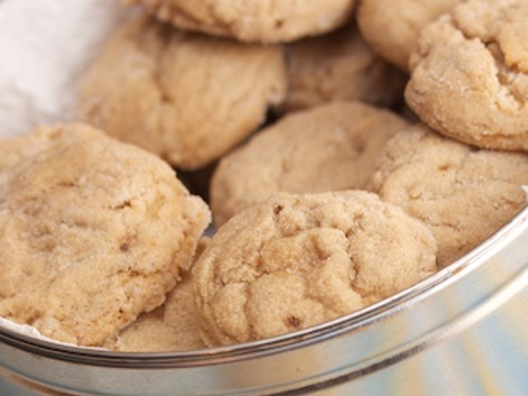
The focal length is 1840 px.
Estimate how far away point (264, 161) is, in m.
0.614
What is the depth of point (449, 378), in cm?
51.6
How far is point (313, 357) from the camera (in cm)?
48.8
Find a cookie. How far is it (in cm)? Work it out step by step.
Location: (306, 262)
Edges: (197, 293), (427, 228)
Apparent span = √((427 - 197)² + (293 - 228)²) = 239 px
Physical span ≈ 6.7 cm
Depth = focal length · physical span / apparent span = 1840 · 6.7 / 239 = 51.6 cm
